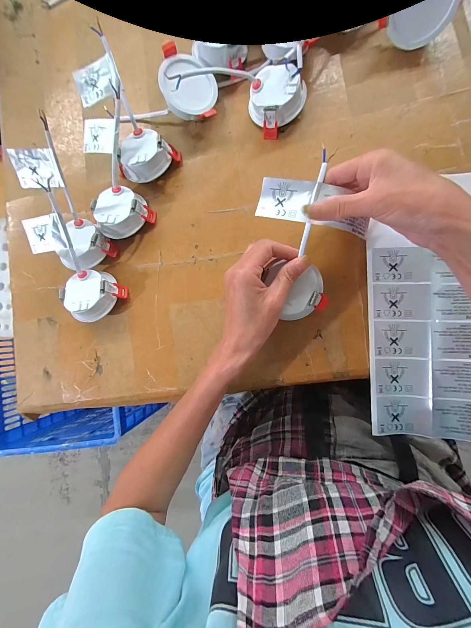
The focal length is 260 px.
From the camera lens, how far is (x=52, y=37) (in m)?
0.403

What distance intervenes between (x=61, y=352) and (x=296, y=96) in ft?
1.485

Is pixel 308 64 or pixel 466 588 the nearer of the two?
pixel 466 588

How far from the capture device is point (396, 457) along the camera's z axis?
315mm

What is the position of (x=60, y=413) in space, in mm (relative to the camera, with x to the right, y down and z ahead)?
(-750, 429, 1107)

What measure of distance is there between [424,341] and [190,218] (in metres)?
0.319

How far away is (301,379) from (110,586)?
241mm

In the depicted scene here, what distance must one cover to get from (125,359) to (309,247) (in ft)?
0.929

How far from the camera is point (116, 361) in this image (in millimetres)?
354

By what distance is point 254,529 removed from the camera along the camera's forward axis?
19.5cm

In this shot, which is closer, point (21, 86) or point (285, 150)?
point (285, 150)

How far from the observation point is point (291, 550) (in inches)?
6.95

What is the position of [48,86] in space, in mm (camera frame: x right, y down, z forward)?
(-287, -348, 394)

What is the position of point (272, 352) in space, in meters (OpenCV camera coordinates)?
(0.045, 0.048, 0.316)

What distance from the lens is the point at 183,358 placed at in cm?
33.5

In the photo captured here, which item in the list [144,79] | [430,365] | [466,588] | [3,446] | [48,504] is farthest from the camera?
[48,504]

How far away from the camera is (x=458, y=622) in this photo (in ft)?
0.459

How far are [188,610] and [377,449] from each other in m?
0.255

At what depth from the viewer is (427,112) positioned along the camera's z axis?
1.011ft

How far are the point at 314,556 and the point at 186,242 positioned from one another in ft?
1.094

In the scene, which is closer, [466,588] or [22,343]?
[466,588]

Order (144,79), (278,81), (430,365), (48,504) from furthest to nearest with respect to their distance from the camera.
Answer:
(48,504), (144,79), (278,81), (430,365)

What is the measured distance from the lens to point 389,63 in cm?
32.4
